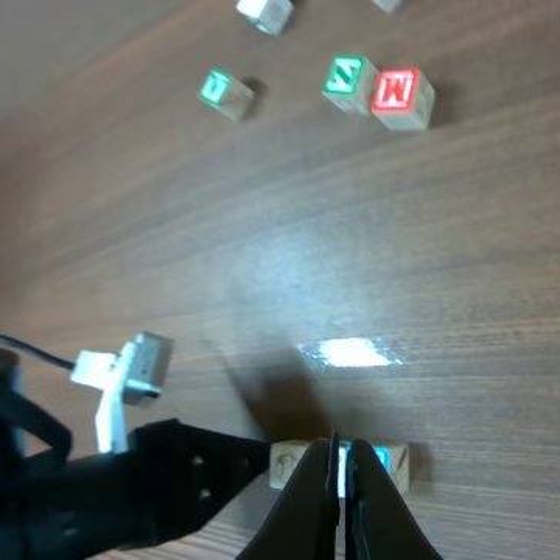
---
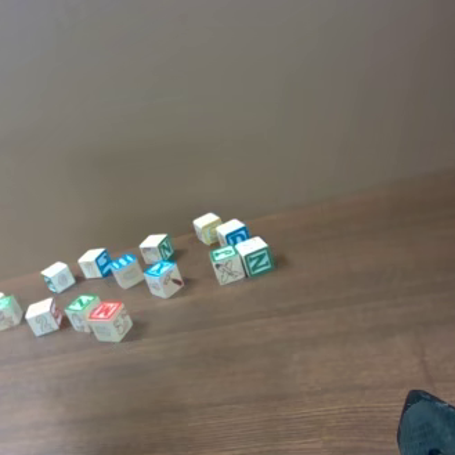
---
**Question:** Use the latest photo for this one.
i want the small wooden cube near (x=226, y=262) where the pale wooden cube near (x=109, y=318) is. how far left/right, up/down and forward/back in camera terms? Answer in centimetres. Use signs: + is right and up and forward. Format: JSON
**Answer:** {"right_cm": -12.0, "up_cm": -5.6, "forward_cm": -3.2}

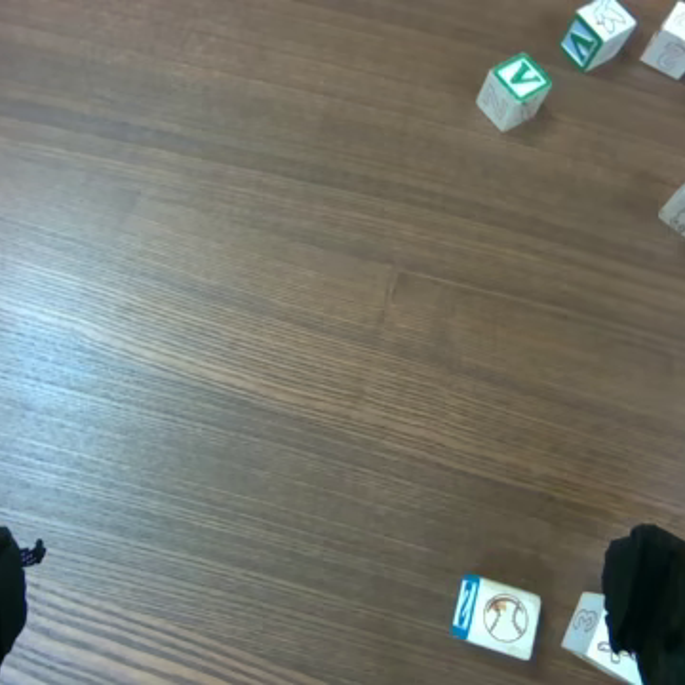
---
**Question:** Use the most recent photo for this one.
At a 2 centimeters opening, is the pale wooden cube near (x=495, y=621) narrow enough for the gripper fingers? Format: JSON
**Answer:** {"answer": false}

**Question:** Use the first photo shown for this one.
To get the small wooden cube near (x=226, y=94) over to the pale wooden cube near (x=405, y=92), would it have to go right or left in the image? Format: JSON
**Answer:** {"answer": "right"}

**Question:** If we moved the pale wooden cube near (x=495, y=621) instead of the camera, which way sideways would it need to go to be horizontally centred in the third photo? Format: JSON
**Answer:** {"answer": "left"}

